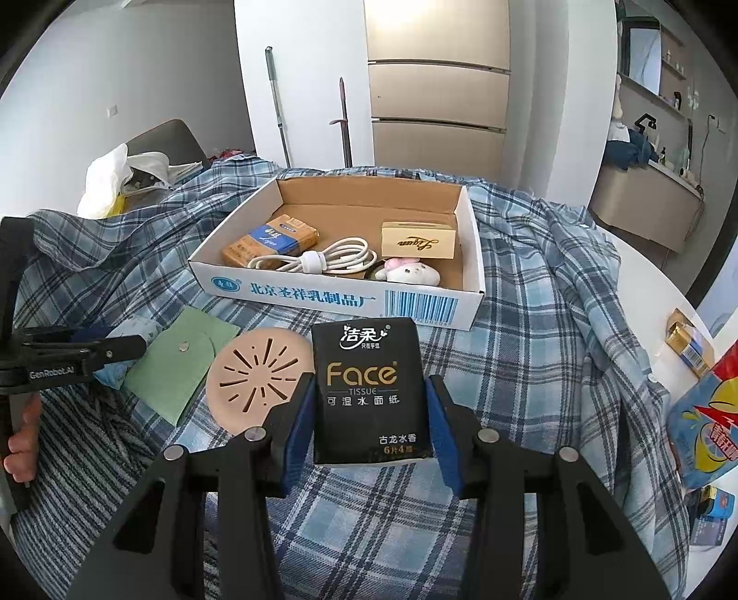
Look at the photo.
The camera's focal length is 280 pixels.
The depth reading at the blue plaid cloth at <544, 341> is 0.189 m.
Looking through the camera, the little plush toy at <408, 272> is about 0.210 m away.
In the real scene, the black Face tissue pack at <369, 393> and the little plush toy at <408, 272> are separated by 0.120 m, point to point.
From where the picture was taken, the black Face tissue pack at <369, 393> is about 0.111 m away.
